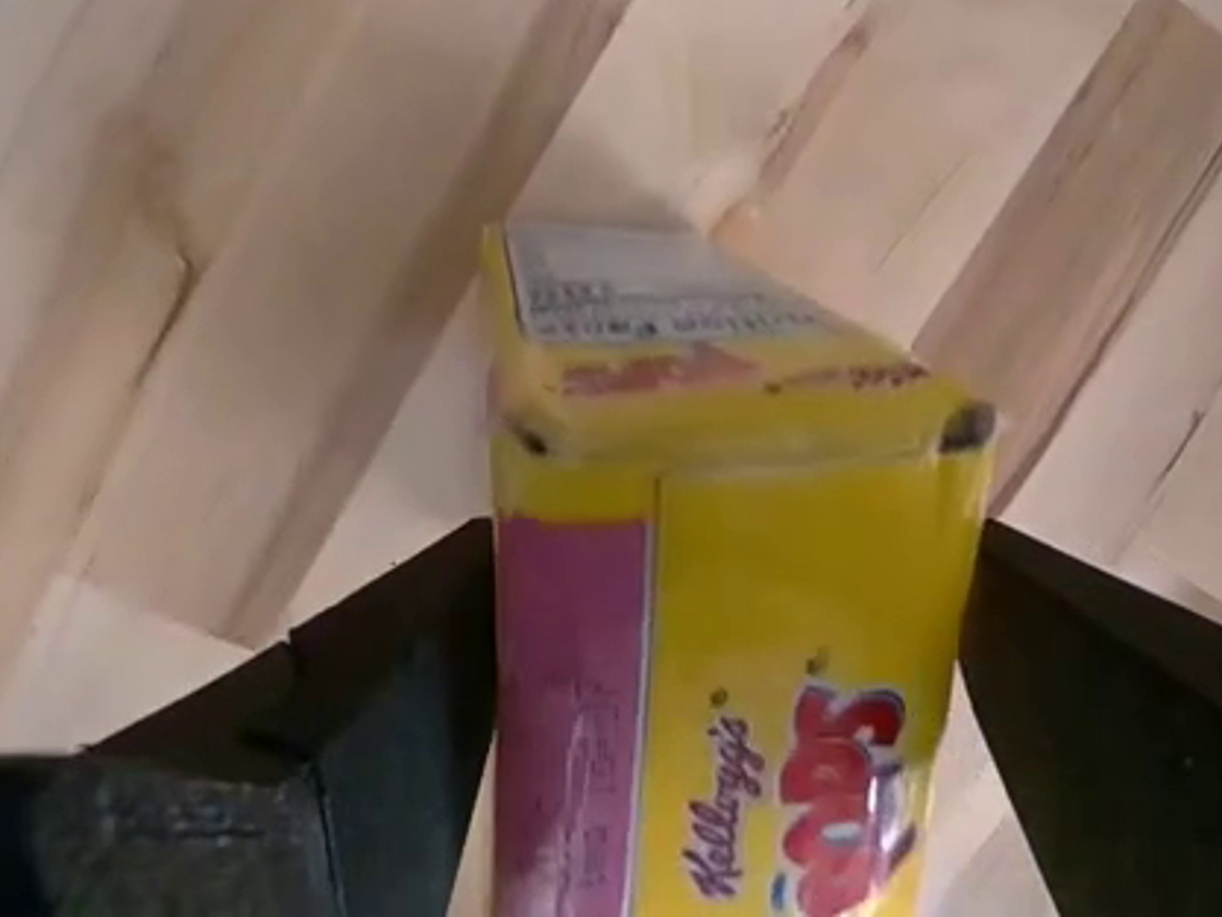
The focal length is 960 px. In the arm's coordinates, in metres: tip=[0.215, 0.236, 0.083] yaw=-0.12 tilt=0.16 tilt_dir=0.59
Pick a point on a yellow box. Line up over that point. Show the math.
Yellow box: pixel (742, 461)
Going straight down, the gripper lands at: (743, 550)
Error right in the picture ~ -0.005 m
Error up in the picture ~ 0.019 m
Picture right, in the arm's axes = (cos(yaw), sin(yaw)) = (cos(-0.12), sin(-0.12)) = (0.993, -0.120)
Picture up, in the arm's axes = (-sin(yaw), cos(yaw)) = (0.120, 0.993)
Move = error right * picture right + error up * picture up = -0.005 * (0.993, -0.120) + 0.019 * (0.120, 0.993) = (-0.003, 0.019) m
New position = tip + move = (0.215, 0.236) + (-0.003, 0.019) = (0.212, 0.255) m
Length of the move = sqrt((-0.003)**2 + 0.019**2) = 0.019 m
Lined up already (within 0.02 m)? 0.019 < 0.02, so yes
